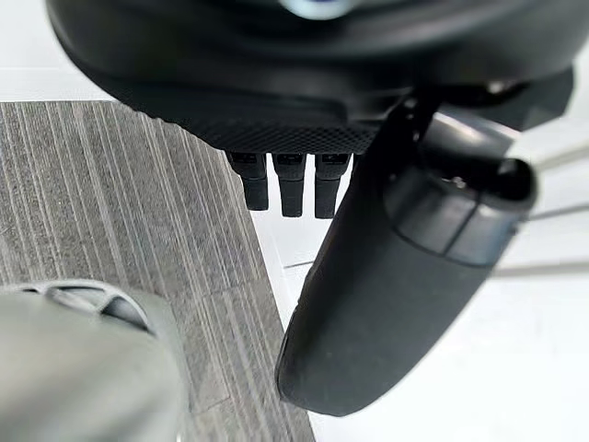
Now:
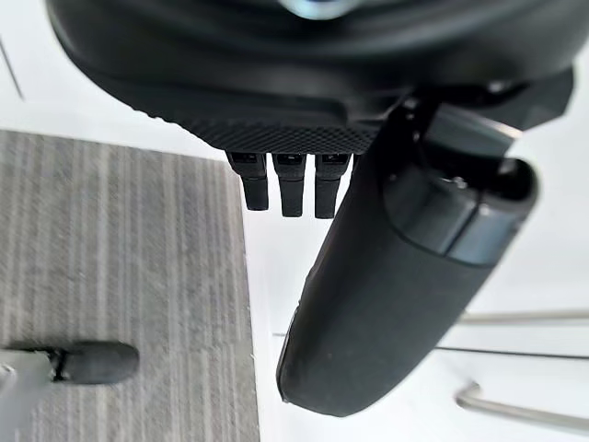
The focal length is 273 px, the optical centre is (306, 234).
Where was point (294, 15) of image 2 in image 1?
on the gripper
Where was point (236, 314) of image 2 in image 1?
[248, 255]
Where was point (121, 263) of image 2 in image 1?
[126, 222]
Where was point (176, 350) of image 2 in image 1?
[199, 294]
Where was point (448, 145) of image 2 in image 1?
on the gripper
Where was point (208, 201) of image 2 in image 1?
[196, 148]
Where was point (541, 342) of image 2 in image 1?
hidden
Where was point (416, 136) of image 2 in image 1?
on the gripper
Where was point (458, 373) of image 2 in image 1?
hidden
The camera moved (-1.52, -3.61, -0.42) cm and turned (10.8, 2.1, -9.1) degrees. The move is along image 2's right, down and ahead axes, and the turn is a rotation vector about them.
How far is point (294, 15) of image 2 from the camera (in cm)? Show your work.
In image 1: it moves with the camera, so can't triangulate
Depth by eye ≈ 4.0 cm
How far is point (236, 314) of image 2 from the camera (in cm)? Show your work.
In image 1: (248, 255)
Lens distortion: small
With the camera's turn undone = (248, 255) rotated by (-10.8, -2.1, 9.1) degrees = (229, 298)
Parallax in y = 298 - 314 = -16 px
Pixels from centre = 298 - 234 = 64 px
Depth = (focal length × move down - pixels from centre × move ahead) / parallax = (273 × (-3.61) - 64 × (-0.42)) / (-16) = (-985.53 - (-26.88)) / (-16) = -958.65 / (-16) = 59.9 cm
